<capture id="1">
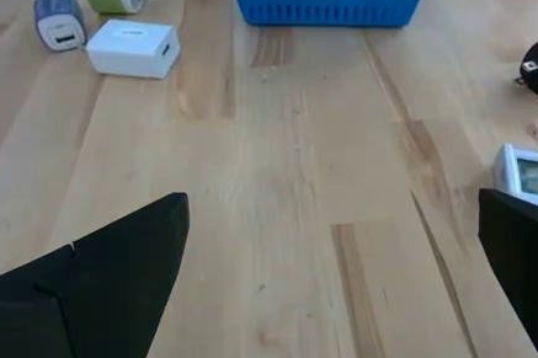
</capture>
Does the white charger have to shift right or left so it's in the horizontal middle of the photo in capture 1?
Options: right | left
right
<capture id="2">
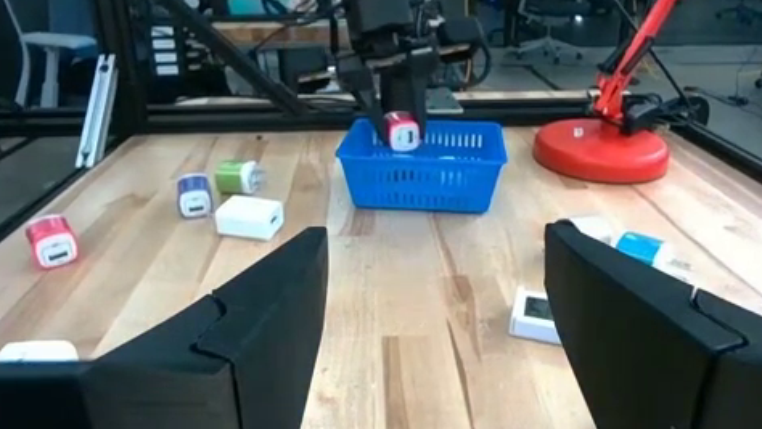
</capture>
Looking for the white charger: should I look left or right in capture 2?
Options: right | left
left
